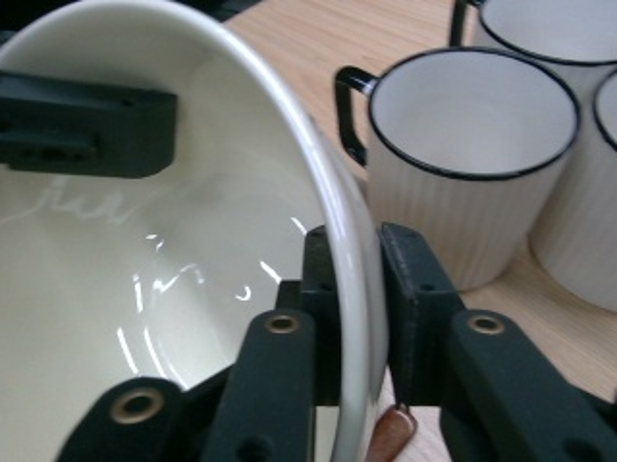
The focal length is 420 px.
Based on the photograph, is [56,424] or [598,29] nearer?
[56,424]

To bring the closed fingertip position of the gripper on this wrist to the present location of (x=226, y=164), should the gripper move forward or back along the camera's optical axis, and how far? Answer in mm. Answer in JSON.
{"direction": "forward", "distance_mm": 47}

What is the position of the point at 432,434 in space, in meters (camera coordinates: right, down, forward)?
(0.057, 0.093, 0.188)

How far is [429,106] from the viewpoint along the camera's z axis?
0.691ft

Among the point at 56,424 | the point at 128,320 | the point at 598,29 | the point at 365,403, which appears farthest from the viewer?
the point at 598,29

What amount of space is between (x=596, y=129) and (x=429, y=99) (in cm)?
7.7

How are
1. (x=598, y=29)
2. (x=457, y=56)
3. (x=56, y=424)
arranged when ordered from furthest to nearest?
(x=598, y=29)
(x=457, y=56)
(x=56, y=424)

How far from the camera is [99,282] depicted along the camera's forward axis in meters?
0.173

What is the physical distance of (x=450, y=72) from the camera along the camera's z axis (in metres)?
0.203

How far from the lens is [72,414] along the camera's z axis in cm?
15.9

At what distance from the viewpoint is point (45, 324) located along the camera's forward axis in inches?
6.54

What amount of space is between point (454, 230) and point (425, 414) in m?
0.088

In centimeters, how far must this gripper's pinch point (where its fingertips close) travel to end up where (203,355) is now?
9.2

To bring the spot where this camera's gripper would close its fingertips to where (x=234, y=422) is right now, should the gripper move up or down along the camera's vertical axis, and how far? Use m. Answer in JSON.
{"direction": "down", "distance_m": 0.017}

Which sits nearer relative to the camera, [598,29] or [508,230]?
[508,230]

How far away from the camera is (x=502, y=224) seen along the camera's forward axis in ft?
0.569

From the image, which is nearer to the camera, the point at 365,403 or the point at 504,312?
the point at 365,403

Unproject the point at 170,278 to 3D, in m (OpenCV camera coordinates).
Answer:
(-0.057, 0.020, 0.177)

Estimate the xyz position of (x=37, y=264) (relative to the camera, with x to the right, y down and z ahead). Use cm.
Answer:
(-10.5, 1.3, 16.6)

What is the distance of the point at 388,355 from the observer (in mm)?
84

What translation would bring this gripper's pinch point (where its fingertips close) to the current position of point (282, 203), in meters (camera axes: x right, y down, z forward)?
(-0.023, -0.017, 0.048)

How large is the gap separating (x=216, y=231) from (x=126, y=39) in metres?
0.088

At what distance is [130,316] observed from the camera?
6.89 inches

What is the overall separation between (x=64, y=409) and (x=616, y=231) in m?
0.229

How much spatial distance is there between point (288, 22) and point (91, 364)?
375 millimetres

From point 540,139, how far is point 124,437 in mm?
193

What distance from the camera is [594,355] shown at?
0.199 meters
